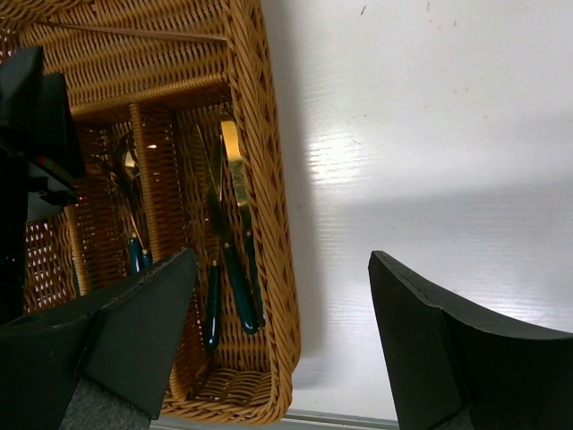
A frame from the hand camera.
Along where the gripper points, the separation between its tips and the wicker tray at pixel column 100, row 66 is 240 mm.
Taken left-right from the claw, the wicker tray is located 183 mm to the left.
